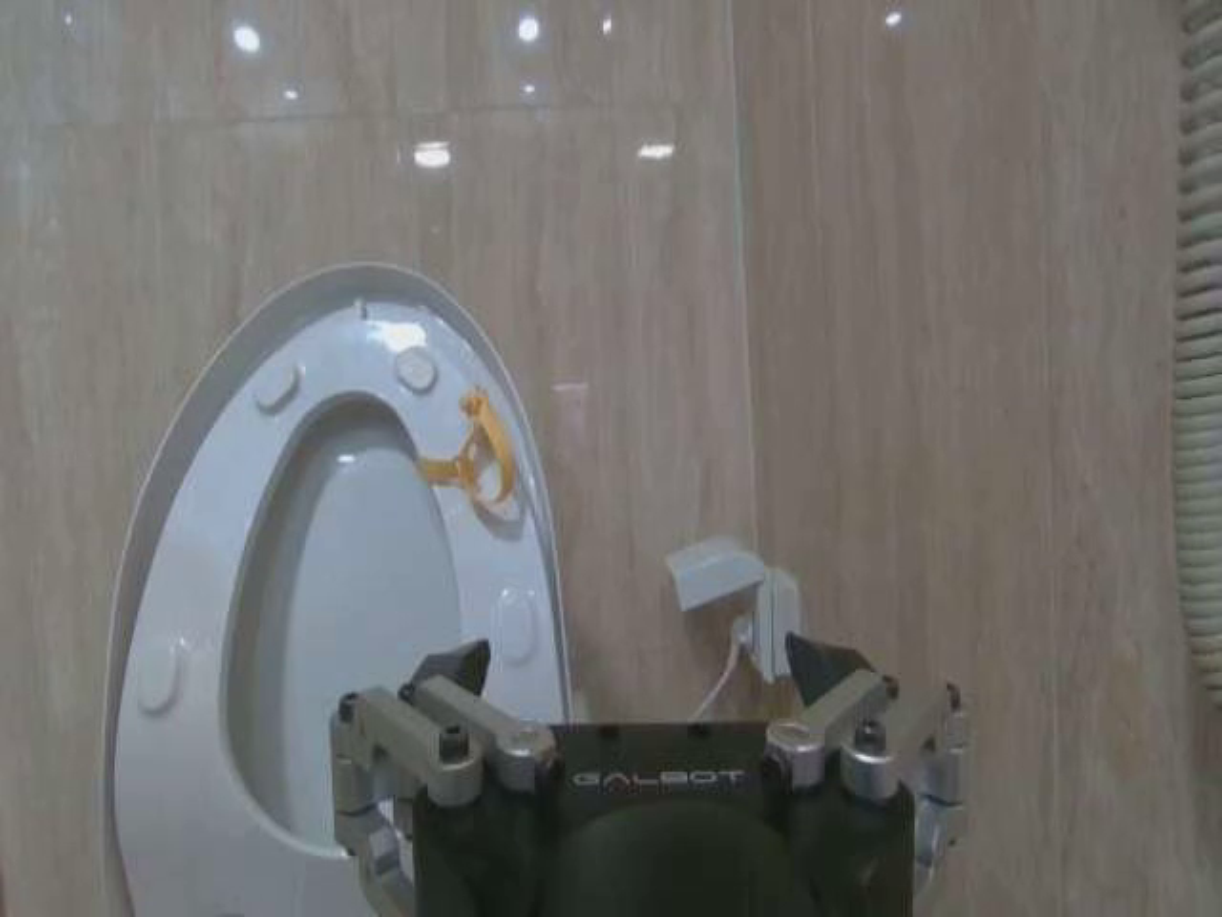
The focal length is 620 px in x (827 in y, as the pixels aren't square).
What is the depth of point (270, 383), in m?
0.570
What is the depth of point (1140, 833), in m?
0.321
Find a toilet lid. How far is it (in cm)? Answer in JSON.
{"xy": [312, 553], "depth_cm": 58.3}
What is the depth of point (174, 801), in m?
0.499
